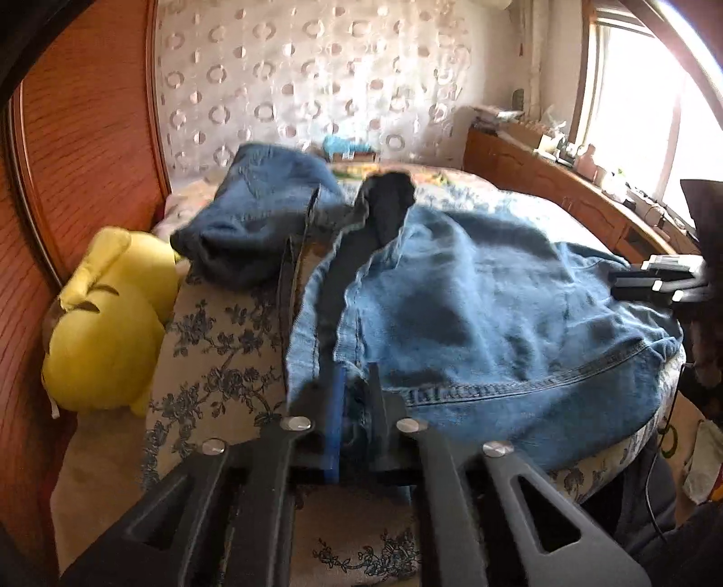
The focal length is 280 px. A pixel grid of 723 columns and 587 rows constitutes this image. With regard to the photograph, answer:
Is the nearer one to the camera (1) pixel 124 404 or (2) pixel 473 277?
(2) pixel 473 277

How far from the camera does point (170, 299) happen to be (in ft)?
1.364

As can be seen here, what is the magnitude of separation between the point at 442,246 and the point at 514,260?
91mm

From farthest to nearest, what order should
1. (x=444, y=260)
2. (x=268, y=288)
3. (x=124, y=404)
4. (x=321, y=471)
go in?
(x=124, y=404)
(x=268, y=288)
(x=444, y=260)
(x=321, y=471)

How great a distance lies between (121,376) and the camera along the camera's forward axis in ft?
0.875

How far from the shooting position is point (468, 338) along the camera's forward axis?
5.87 inches

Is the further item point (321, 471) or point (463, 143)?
point (463, 143)

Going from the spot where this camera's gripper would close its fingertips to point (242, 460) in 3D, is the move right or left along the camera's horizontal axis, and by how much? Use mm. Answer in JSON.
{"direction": "left", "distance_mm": 31}

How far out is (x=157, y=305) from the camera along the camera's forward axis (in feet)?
1.243

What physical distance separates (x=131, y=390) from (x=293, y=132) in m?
1.773

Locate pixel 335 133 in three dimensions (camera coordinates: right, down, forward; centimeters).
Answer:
(-11.5, -113.5, 162.8)

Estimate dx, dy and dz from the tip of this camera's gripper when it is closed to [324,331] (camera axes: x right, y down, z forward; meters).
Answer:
(-0.013, -0.022, -0.004)

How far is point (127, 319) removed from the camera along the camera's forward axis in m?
0.295

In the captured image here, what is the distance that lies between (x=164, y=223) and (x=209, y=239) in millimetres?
655

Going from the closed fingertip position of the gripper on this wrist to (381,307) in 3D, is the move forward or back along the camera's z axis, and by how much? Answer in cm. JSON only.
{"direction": "forward", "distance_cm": 3.2}

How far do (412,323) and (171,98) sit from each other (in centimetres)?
202.6

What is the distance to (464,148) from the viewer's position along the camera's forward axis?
180.9cm

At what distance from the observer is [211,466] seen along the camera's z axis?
5.8 centimetres

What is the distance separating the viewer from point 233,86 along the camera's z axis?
121.8 cm

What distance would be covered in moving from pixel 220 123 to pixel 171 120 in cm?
35.9

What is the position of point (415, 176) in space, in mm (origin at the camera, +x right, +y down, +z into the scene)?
(284, -577, 1165)

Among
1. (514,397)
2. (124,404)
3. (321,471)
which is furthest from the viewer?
(124,404)

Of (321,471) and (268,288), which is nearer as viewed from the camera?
(321,471)

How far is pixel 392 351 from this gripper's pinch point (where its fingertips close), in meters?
0.028

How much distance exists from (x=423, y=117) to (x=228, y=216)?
1.943 meters

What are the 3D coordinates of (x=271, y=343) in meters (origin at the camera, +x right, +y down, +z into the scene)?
(-0.054, 0.027, 0.181)

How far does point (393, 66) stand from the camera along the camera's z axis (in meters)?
1.314
